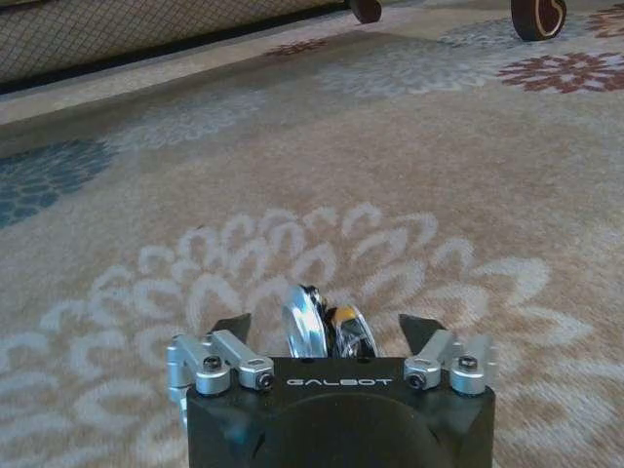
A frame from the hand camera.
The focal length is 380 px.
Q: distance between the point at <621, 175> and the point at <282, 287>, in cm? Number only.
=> 32.6
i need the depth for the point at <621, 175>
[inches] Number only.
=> 13.7
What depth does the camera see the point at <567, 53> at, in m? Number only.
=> 0.664
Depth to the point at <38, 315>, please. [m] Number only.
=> 0.332
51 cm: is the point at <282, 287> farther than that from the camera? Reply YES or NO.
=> NO
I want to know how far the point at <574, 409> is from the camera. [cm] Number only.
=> 19.2
